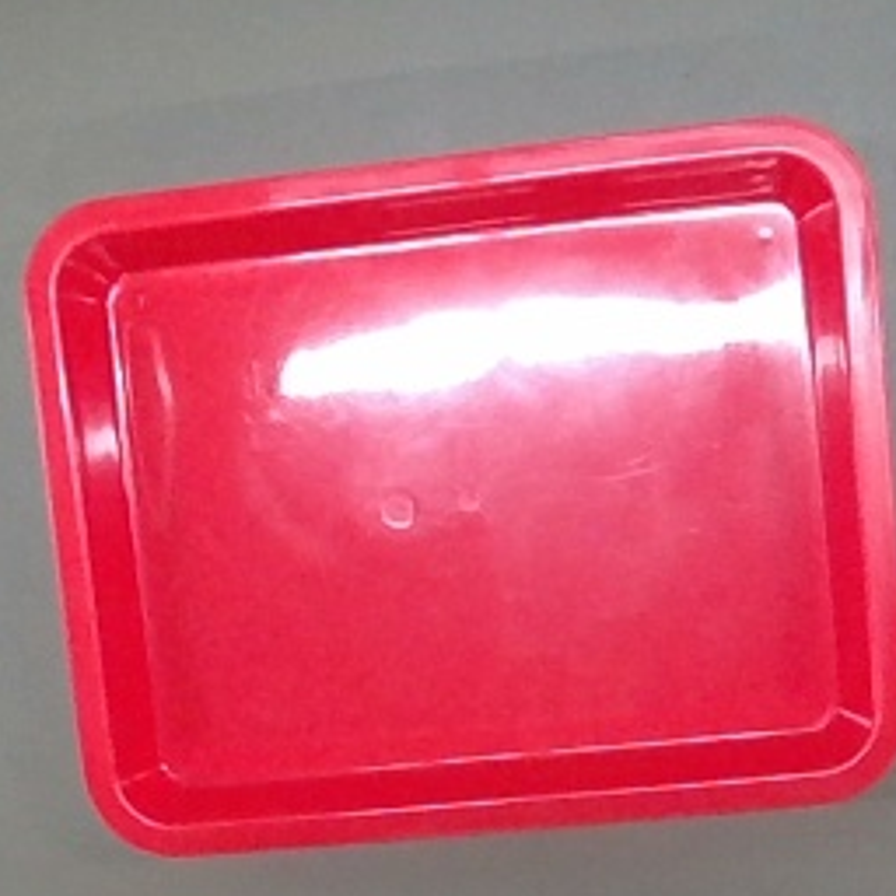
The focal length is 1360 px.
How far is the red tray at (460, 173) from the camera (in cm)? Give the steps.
True size ~ 33.2 cm
Edge pixels: (53, 536), (893, 452)
Size in pixels = sqrt((893 - 53)**2 + (536 - 452)**2) = 844 px
Depth = focal length * true size / size in pixels = 1360 * 33.2 / 844 = 53.5 cm
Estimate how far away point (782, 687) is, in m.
0.56
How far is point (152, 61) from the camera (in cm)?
55.1
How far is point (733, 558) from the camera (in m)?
0.55
